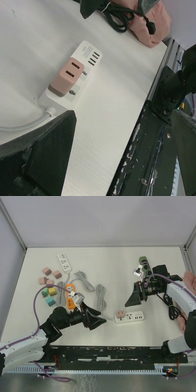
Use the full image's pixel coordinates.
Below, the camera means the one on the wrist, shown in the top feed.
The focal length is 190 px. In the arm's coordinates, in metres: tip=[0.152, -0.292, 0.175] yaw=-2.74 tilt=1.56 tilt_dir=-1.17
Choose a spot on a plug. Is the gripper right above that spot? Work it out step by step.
Plug: pixel (67, 75)
Going straight down, the gripper lands at: (53, 168)
Offset right in the picture ≈ -0.029 m (measured in the arm's xy plane; from this camera angle, the point appears right of the landing spot)
Offset up in the picture ≈ 0.094 m
Picture right, in the arm's axes = (cos(yaw), sin(yaw)) = (cos(-2.74), sin(-2.74)) = (-0.920, -0.391)
Picture up, in the arm's axes = (-sin(yaw), cos(yaw)) = (0.391, -0.920)
Move = offset right × picture right + offset up × picture up = -0.029 × (-0.920, -0.391) + 0.094 × (0.391, -0.920) = (0.063, -0.075) m
Target = tip + move = (0.152, -0.292) + (0.063, -0.075) = (0.215, -0.367) m
Length of the move = √(0.063² + (-0.075)²) = 0.098 m
Lined up (within 0.02 m)? 0.098 ≥ 0.02, so no
